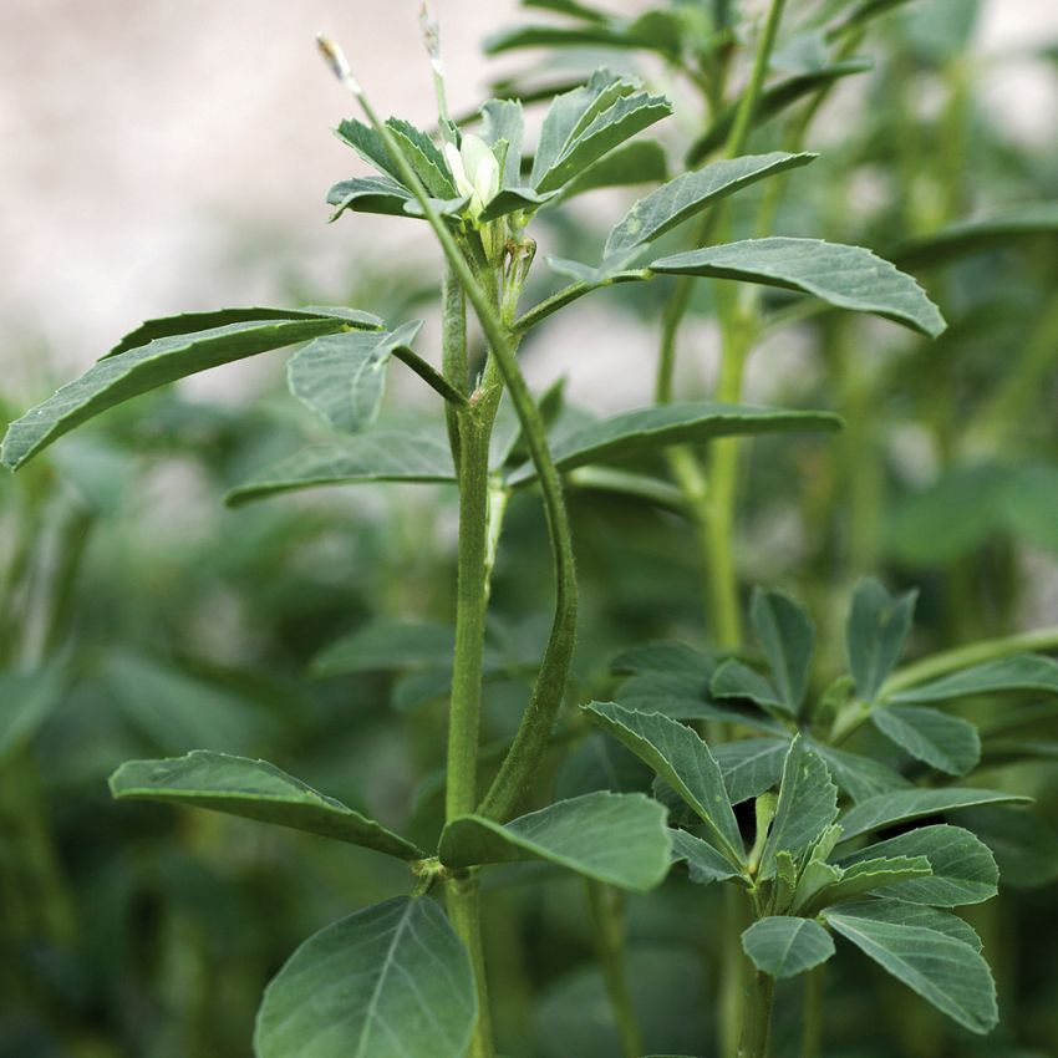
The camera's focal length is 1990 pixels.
Please estimate how far the small white flower at 473,172 lies from the green leaflet at 670,431.
[A] 17 millimeters [B] 33 millimeters
B

Which of the small white flower at 473,172 or the spot at 888,615 is the shorter distance from the camera?
[A] the small white flower at 473,172 [B] the spot at 888,615
A

Give the depth of the spot at 874,632 relative to the camera.
[A] 208 millimeters [B] 309 millimeters [C] 140 millimeters [D] 95 millimeters
A

Work out which of the spot at 716,534 and the green leaflet at 670,431 is closer to the camera.
[A] the green leaflet at 670,431 [B] the spot at 716,534
A

Determine whether the spot at 621,768 is positioned at a distance of less than 300 millimeters from the camera.
[A] Yes [B] No
A

